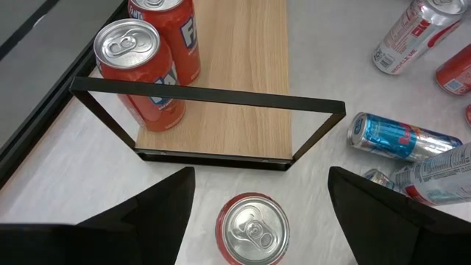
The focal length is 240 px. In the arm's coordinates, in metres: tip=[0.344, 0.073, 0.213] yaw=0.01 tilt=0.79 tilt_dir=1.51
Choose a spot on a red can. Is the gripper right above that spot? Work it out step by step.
Red can: at (253, 228)
Spot straight below the gripper: (242, 208)
Offset right in the image ≈ 0.009 m
Offset up in the image ≈ -0.016 m
Image right, in the arm's axes = (cos(yaw), sin(yaw)) = (cos(0.01), sin(0.01)) = (1.000, 0.010)
Image up, in the arm's axes = (-sin(yaw), cos(yaw)) = (-0.010, 1.000)
Move = offset right × image right + offset up × image up = 0.009 × (1.000, 0.010) + (-0.016) × (-0.010, 1.000) = (0.009, -0.016) m
Target = tip + move = (0.344, 0.073) + (0.009, -0.016) = (0.353, 0.057) m
Length of the move = √(0.009² + (-0.016)²) = 0.018 m
Lined up (within 0.02 m)? 0.018 < 0.02, so yes
